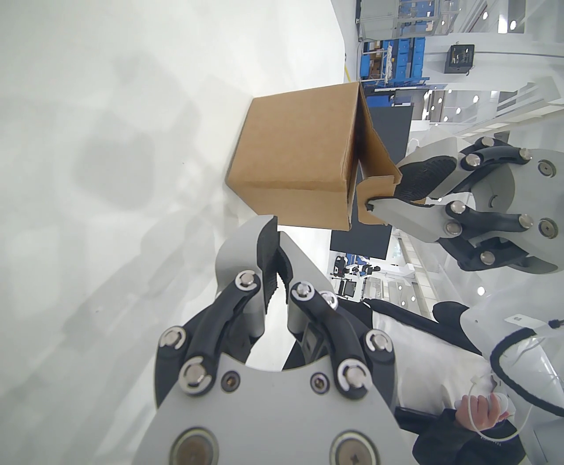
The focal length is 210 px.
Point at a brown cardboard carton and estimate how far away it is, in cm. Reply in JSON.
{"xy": [302, 145], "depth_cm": 13.9}
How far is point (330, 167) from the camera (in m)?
0.127
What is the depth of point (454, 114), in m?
6.116
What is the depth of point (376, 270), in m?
6.397
